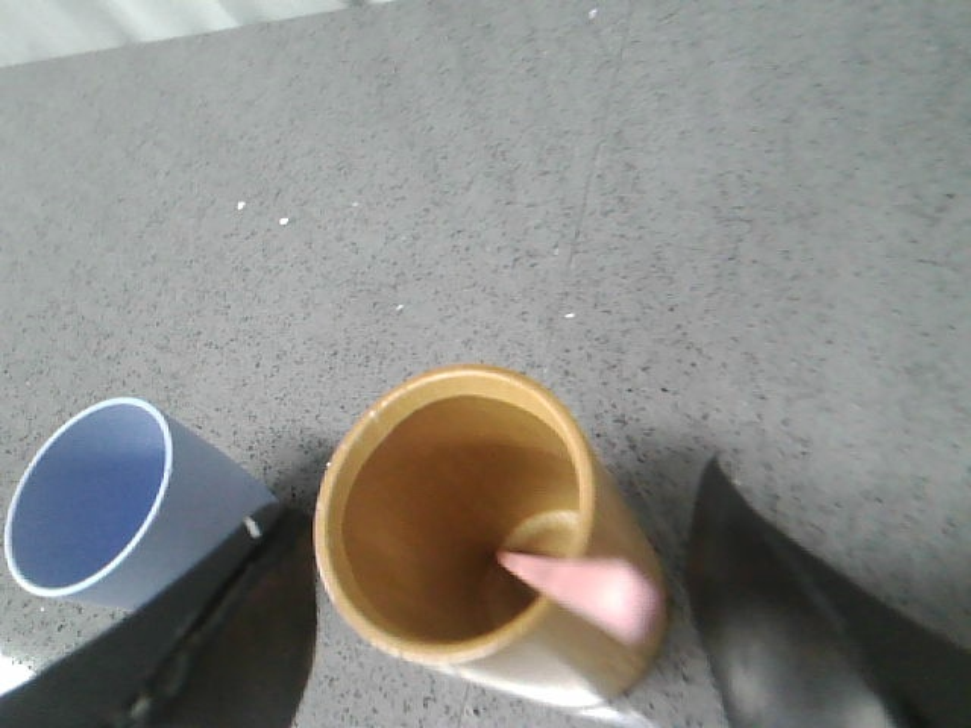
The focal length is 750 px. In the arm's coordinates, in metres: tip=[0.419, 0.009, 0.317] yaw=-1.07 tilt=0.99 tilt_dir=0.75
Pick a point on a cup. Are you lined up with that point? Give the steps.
Cup: at (466, 466)
Where the gripper would land if lowered vertically: (696, 721)
Offset right in the picture ≈ -0.055 m
Offset up in the picture ≈ 0.073 m
Picture right, in the arm's axes = (cos(yaw), sin(yaw)) = (cos(-1.07), sin(-1.07)) = (0.480, -0.877)
Picture up, in the arm's axes = (-sin(yaw), cos(yaw)) = (0.877, 0.480)
Move = offset right × picture right + offset up × picture up = -0.055 × (0.480, -0.877) + 0.073 × (0.877, 0.480) = (0.038, 0.083) m
New position = tip + move = (0.419, 0.009) + (0.038, 0.083) = (0.457, 0.092) m
Length of the move = √(0.038² + 0.083²) = 0.091 m
Lined up (within 0.02 m)? 0.091 ≥ 0.02, so no
